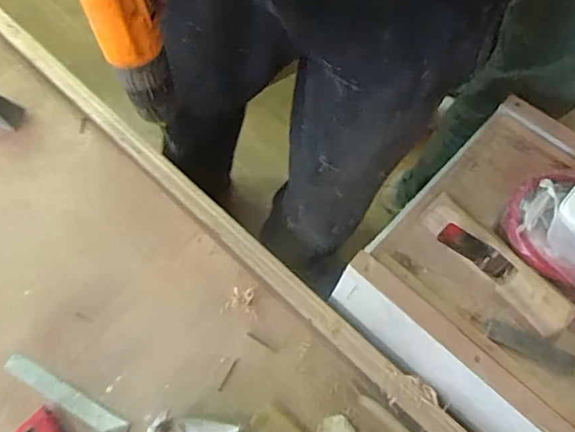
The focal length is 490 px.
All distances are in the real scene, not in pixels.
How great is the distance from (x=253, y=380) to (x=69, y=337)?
0.920ft

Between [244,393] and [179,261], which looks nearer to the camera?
[244,393]

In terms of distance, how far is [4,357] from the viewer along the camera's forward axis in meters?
0.683

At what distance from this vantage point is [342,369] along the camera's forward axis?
705mm

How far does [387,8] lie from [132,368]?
1.877 feet

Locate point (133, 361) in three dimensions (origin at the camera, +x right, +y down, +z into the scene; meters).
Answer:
(-0.225, 0.211, 0.702)

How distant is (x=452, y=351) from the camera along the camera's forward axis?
56.3 centimetres

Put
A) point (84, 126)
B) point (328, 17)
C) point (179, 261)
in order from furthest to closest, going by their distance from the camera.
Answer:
point (84, 126)
point (179, 261)
point (328, 17)

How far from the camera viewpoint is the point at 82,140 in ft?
2.739

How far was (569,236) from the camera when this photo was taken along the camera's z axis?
1.749 feet

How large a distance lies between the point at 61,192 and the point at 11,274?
0.508 feet

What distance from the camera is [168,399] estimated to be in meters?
0.682

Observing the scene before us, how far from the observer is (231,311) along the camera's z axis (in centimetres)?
73.5

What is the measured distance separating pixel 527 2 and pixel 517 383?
42.9cm

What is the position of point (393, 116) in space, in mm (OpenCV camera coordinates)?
(110, -106, 528)

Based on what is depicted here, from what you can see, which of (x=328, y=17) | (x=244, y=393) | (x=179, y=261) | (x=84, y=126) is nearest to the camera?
(x=328, y=17)

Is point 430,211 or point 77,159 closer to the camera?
point 430,211

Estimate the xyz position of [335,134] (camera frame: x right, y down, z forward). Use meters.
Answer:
(0.055, -0.097, 0.583)

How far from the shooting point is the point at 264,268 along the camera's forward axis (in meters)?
0.736

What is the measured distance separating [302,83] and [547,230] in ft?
1.084

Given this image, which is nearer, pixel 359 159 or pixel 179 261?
pixel 359 159

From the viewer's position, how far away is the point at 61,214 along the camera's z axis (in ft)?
2.562

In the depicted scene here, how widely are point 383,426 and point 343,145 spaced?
0.380m
